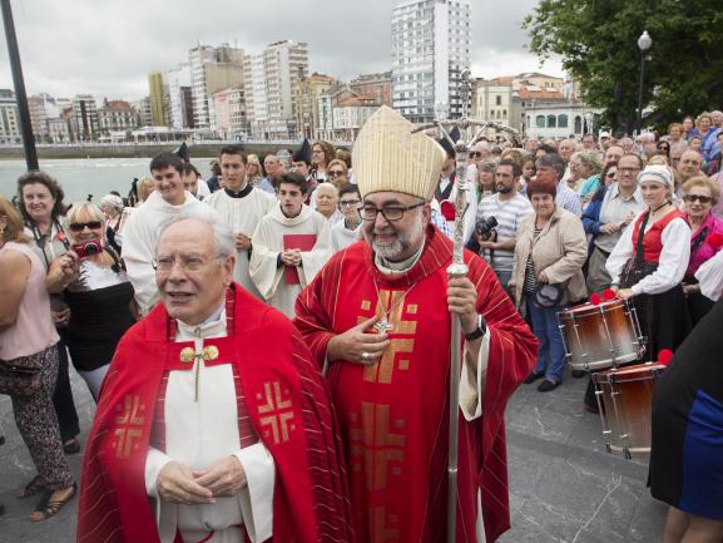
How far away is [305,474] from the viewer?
203cm

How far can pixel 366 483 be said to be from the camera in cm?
225

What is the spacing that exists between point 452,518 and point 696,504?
44.0 inches

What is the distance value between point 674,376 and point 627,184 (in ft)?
10.4

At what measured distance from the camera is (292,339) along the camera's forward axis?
6.89 feet

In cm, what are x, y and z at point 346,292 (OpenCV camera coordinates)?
(-6, 9, 243)

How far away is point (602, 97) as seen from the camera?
19260 millimetres

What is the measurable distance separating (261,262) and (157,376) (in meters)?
2.79

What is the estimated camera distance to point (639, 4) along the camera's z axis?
17227 mm

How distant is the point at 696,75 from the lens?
1725 cm

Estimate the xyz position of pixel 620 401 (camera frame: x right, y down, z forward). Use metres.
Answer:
(1.56, 0.79, 3.25)

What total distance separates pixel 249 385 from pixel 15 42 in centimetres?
621

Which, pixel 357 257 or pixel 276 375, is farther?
pixel 357 257

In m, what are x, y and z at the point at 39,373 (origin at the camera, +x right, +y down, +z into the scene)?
(-1.96, 0.62, 3.62)

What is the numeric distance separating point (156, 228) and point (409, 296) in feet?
8.82

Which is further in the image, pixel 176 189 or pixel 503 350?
pixel 176 189

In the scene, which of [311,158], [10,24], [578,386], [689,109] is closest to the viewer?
[578,386]

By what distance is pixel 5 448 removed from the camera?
180 inches

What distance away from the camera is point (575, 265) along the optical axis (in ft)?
15.5

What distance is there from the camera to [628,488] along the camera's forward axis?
3.45m

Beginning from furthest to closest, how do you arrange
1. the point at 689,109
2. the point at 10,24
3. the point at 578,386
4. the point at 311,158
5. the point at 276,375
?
1. the point at 689,109
2. the point at 311,158
3. the point at 10,24
4. the point at 578,386
5. the point at 276,375

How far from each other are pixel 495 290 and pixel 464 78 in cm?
96

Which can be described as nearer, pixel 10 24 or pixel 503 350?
pixel 503 350
